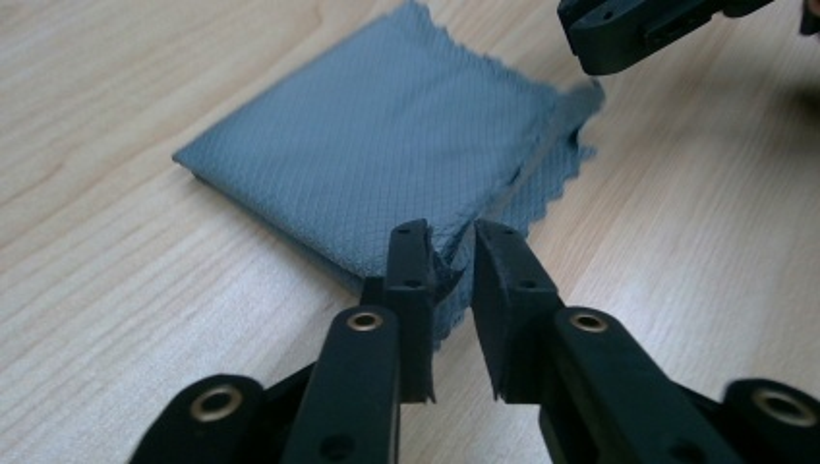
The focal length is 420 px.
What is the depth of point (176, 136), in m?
0.17
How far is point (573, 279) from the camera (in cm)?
15.2
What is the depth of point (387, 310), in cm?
7.3
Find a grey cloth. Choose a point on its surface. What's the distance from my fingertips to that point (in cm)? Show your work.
Where the fingertips would meet: at (446, 260), depth: about 11.4 cm
Grey cloth: at (405, 132), depth: about 17.2 cm
Forward = object depth - fingertip depth = 17.2 - 11.4 = 5.8 cm
Right of the fingertips: about -1.2 cm
Down from the fingertips: about -4.8 cm
Distance = sqrt(forward^2 + right^2 + down^2) = sqrt(5.8^2 + (-1.2)^2 + (-4.8)^2) = 7.6 cm
